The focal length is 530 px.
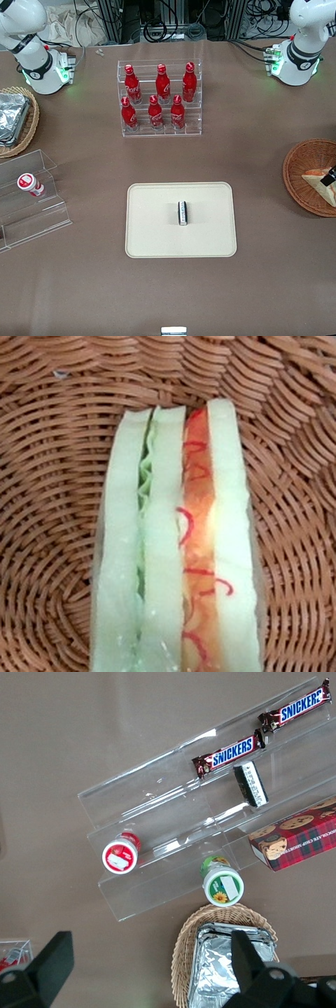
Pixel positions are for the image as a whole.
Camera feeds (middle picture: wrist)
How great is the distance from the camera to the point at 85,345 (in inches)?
8.63

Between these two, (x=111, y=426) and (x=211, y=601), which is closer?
(x=211, y=601)

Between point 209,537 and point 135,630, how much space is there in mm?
41

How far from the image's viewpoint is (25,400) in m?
0.24

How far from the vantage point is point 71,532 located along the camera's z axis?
0.24 meters

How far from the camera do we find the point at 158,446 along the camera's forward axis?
0.676 feet

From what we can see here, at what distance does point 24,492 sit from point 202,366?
0.10m

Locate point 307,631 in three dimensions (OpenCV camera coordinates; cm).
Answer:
(6.5, 5.9, 24.2)

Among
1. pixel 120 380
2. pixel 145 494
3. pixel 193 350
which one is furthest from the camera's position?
pixel 120 380

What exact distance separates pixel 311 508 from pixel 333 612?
5.0cm

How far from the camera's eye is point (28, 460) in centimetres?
24.1

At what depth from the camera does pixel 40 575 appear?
24.6cm

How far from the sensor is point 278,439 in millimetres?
231

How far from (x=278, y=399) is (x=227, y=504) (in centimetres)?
5.5

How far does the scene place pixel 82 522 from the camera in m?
0.24

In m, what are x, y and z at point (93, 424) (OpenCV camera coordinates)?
(-0.032, -0.035, 0.235)
